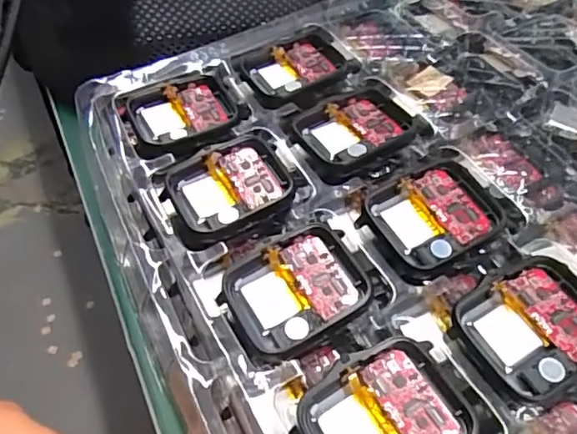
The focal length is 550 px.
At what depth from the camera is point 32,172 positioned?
4.340ft

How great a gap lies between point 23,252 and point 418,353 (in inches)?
46.49

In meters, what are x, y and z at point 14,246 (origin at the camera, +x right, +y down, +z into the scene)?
(-0.590, 0.064, 1.181)

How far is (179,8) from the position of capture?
0.332 metres

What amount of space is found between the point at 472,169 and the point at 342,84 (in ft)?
0.230

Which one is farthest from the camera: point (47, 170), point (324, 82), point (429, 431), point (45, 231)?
point (47, 170)

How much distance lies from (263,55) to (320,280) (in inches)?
5.16

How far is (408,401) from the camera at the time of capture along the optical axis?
157 mm

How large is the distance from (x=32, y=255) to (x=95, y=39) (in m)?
0.939

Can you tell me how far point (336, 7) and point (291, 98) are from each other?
8.3 cm

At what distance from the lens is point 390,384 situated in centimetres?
16.0

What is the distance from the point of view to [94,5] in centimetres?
35.3

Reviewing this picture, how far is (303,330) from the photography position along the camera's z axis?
0.173 metres

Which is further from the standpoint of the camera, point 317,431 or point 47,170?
point 47,170

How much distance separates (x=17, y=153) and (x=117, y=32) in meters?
1.140

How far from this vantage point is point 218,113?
0.240 m

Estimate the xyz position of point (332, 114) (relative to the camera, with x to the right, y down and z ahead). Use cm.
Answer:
(1.9, -4.4, 23.5)

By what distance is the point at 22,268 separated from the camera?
116.2 centimetres

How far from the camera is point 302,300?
18.2 centimetres

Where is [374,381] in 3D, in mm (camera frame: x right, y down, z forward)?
(25, 48, 162)

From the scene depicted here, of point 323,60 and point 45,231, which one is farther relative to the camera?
point 45,231

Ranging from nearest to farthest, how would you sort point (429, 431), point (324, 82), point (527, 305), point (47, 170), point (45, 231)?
point (429, 431) < point (527, 305) < point (324, 82) < point (45, 231) < point (47, 170)

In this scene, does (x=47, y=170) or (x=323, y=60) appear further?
(x=47, y=170)
